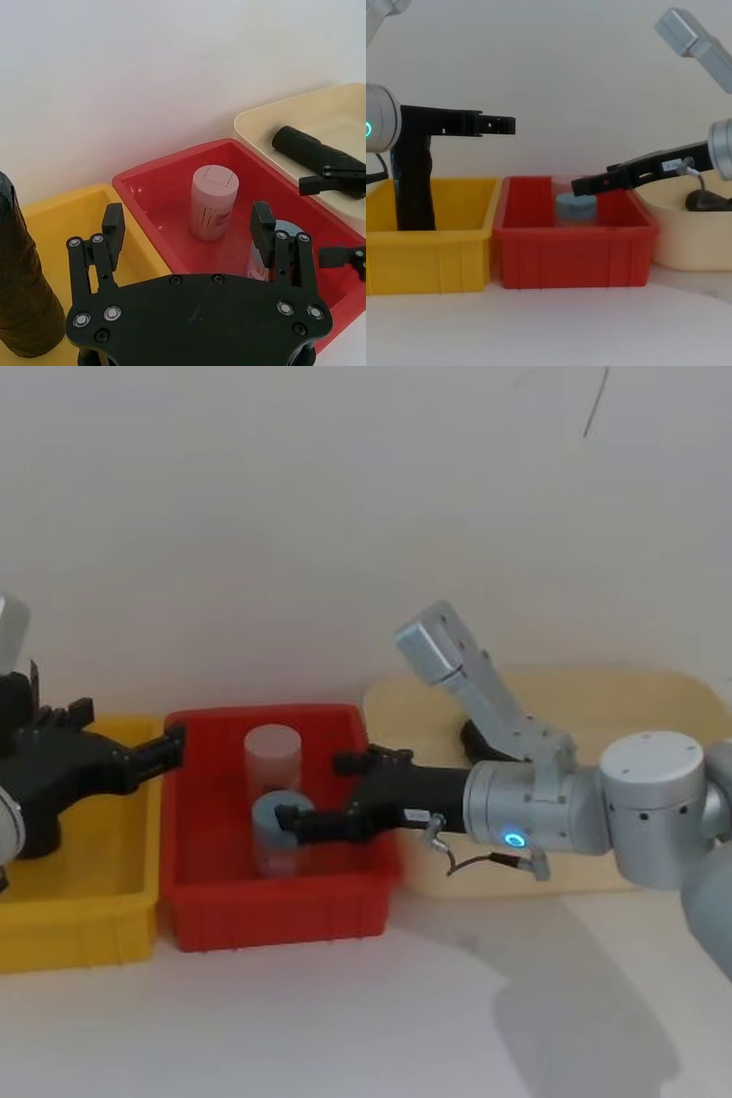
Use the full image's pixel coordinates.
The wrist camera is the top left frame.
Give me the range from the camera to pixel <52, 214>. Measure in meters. 0.316
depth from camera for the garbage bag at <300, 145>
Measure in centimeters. 49.4
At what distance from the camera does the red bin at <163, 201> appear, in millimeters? 410
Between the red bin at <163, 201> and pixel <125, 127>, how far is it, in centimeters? 11.1
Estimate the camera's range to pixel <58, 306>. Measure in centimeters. 26.1
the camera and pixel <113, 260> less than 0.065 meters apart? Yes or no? no
